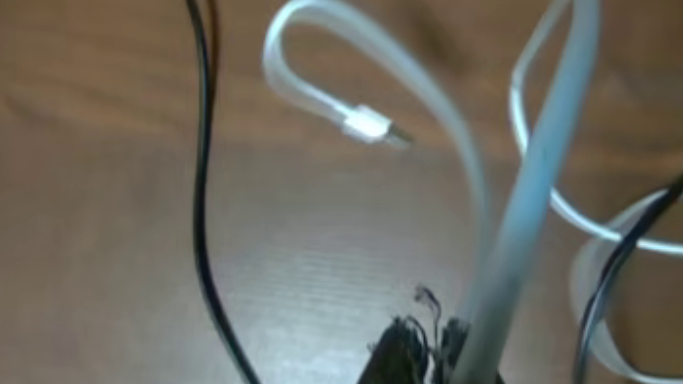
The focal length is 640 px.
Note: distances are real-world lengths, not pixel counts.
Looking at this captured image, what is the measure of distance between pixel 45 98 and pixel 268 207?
134mm

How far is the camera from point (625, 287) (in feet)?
0.955

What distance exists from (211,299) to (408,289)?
0.335ft

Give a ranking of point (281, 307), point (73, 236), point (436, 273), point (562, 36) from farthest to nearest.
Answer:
point (73, 236)
point (281, 307)
point (436, 273)
point (562, 36)

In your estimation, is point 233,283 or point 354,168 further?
point 233,283

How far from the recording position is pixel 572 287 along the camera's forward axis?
297mm

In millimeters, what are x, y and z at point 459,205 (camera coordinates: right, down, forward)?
(58, 7, 306)

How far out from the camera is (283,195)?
1.068 ft

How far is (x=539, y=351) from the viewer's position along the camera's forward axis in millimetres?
304

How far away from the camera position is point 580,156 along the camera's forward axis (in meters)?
0.290

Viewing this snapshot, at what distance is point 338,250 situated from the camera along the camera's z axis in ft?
1.056

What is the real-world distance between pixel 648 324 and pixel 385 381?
0.852 ft

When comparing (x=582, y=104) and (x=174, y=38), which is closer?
(x=582, y=104)

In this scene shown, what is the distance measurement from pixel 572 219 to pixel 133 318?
0.762 ft

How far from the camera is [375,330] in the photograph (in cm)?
32.2

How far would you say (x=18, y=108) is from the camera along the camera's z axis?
1.164 ft

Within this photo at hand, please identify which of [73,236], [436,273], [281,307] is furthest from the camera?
[73,236]

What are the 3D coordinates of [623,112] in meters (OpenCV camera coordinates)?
(0.133, -0.037, 0.283)

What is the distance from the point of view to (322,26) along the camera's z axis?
31.2 cm

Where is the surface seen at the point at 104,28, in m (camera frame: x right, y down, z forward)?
(-0.121, -0.085, 0.339)

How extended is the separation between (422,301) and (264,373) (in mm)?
91

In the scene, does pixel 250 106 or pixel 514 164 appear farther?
pixel 250 106

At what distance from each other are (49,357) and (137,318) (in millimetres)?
57
